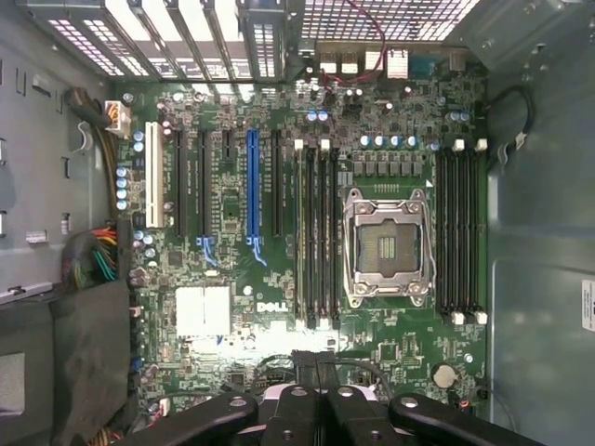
Input: Farther one, the spot at (x=43, y=151) or the spot at (x=357, y=219)? Reply in plain English.
Output: The spot at (x=357, y=219) is the more distant one.
Input: Tell me which of the spot at (x=65, y=167) and the spot at (x=287, y=355) is more distant from the lens. Reply in plain English.
Output: the spot at (x=287, y=355)
Input: Distance of the spot at (x=459, y=351) from the lens? Reply in plain English.
Output: Maybe 32.8 centimetres.
Input: If I'm looking through this camera, how far away is the motherboard at pixel (x=231, y=279)? Reply in plain English.
Output: Looks like 31.8 centimetres.
Input: How far is the spot at (x=357, y=219) from the motherboard at pixel (x=231, y=279)? Reply in plain English.
Output: About 12.0 centimetres apart.
Input: The spot at (x=505, y=412) vs the spot at (x=49, y=200): is the first one nearer the camera? Answer yes or no.
Output: No
